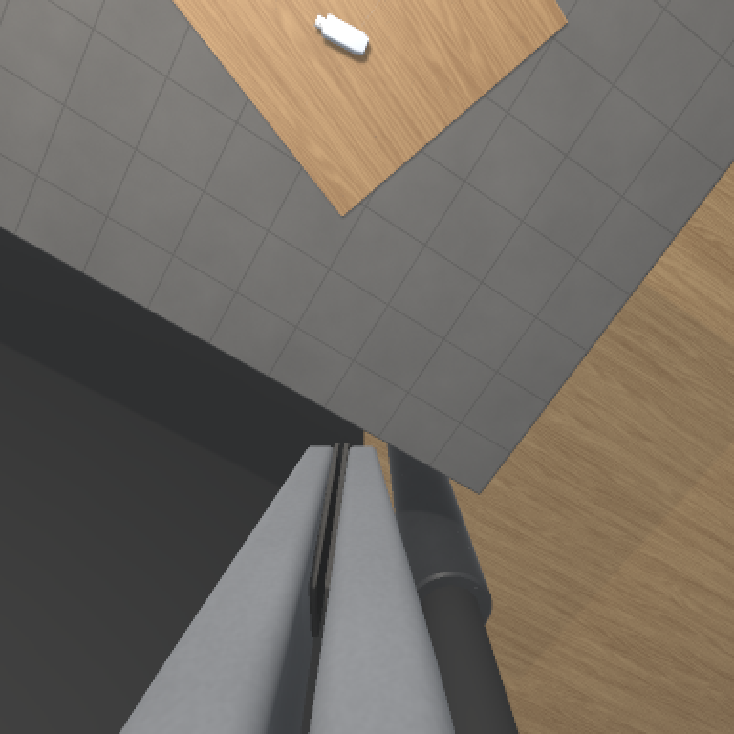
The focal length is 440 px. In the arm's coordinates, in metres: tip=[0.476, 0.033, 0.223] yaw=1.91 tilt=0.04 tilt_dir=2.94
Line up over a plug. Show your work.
Plug: at (343, 33)
Where the gripper would land: (359, 299)
Offset right in the picture ≈ -0.010 m
Offset up in the picture ≈ 0.197 m
Picture right, in the arm's axes = (cos(yaw), sin(yaw)) = (cos(1.91), sin(1.91)) = (-0.333, 0.943)
Picture up, in the arm's axes = (-sin(yaw), cos(yaw)) = (-0.943, -0.333)
Move = offset right × picture right + offset up × picture up = -0.010 × (-0.333, 0.943) + 0.197 × (-0.943, -0.333) = (-0.182, -0.075) m
Goal = tip + move = (0.476, 0.033) + (-0.182, -0.075) = (0.294, -0.042) m
Length of the move = √((-0.182)² + (-0.075)²) = 0.197 m
Lined up to begin with (within 0.02 m)? 0.197 ≥ 0.02, so no
